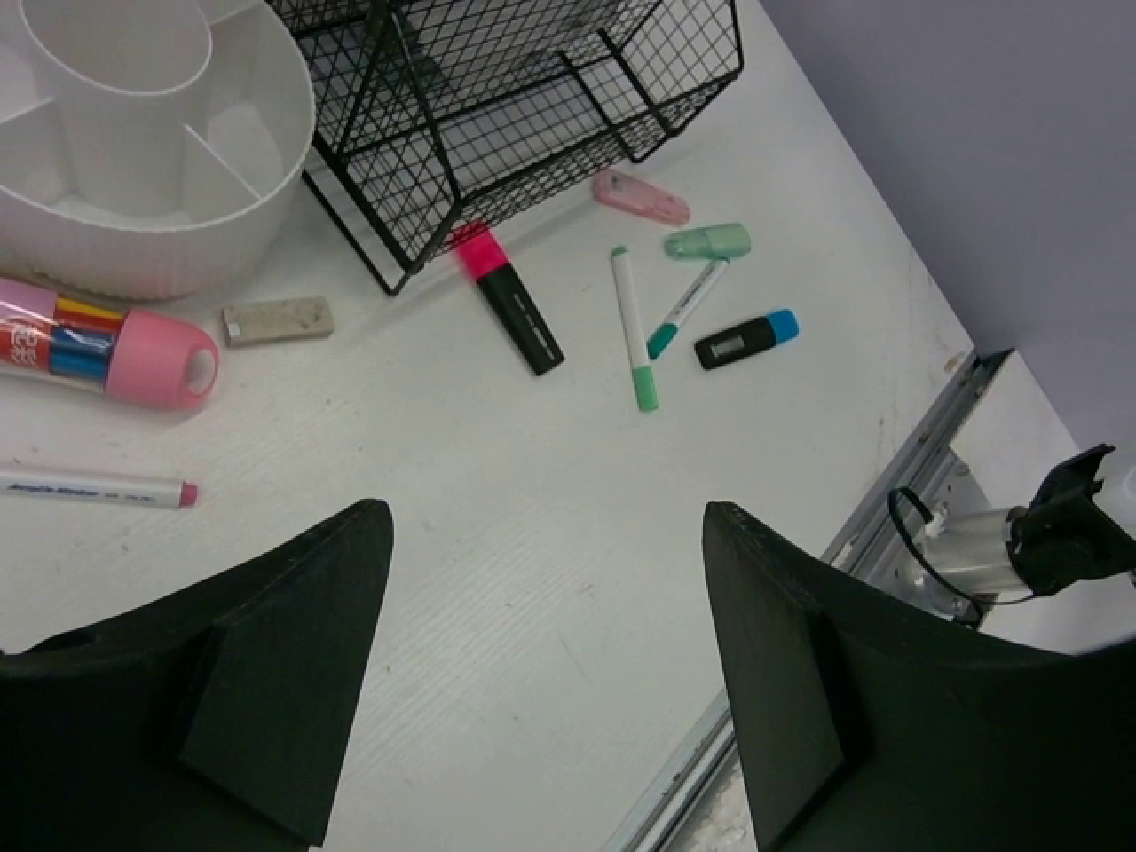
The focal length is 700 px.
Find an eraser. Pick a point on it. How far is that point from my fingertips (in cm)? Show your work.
Where the fingertips would meet: pixel (545, 511), depth ≈ 14.9 cm
Eraser: pixel (277, 320), depth ≈ 36.7 cm
Forward = object depth − fingertip depth = 36.7 − 14.9 = 21.8 cm
Right of the fingertips ≈ -15.1 cm
Down from the fingertips ≈ -7.7 cm
Distance = √(forward² + right² + down²) = √(21.8² + (-15.1)² + (-7.7)²) = 27.6 cm
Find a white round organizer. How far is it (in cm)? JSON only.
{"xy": [142, 160], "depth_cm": 29.7}
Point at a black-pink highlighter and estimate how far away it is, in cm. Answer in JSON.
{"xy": [510, 302], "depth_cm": 43.8}
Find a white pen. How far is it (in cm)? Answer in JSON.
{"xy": [98, 487], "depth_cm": 31.5}
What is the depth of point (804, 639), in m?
0.085
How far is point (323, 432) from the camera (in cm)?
37.5
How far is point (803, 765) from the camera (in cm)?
8.6
